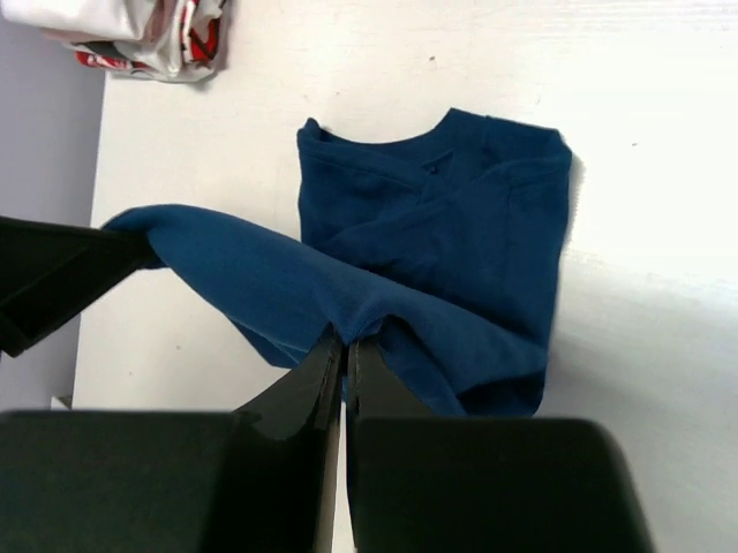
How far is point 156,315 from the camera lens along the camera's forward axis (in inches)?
21.67

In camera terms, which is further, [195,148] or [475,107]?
[195,148]

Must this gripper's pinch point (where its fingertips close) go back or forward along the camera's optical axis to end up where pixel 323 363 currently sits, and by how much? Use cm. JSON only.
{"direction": "back", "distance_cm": 4.5}

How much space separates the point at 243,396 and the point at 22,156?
0.468 meters

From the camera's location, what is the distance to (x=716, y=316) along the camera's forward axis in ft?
0.775

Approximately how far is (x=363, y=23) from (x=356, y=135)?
8.9cm

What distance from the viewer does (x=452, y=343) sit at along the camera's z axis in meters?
0.200

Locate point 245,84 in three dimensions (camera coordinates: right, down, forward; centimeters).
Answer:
(-12.3, -19.7, 44.4)

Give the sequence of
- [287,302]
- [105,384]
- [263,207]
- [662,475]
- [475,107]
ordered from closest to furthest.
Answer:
1. [287,302]
2. [662,475]
3. [475,107]
4. [263,207]
5. [105,384]

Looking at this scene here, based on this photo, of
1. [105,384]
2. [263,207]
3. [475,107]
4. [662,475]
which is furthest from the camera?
[105,384]

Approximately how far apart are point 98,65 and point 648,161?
23.49 inches

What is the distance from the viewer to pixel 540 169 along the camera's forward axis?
278 millimetres

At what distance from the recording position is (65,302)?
22.8cm

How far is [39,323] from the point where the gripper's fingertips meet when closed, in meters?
0.172

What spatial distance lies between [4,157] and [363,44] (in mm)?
529

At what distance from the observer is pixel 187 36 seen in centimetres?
42.3

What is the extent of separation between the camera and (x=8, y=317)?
208 millimetres

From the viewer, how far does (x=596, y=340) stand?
0.270m

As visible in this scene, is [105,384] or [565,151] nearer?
[565,151]

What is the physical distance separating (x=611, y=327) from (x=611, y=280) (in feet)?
0.092

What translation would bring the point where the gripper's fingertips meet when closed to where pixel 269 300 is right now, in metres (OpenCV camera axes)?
(-0.031, -0.010, 0.021)

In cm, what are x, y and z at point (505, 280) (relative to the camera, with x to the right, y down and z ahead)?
(8.8, -0.2, 29.2)

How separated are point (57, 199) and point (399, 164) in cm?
56.7

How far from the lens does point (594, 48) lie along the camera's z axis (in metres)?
0.266

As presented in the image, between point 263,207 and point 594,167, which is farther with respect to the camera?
point 263,207

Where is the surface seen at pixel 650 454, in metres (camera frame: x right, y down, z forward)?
(0.161, 0.098, 0.256)

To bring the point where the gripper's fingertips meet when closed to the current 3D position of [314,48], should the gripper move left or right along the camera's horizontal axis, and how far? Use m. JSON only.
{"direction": "left", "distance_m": 0.042}
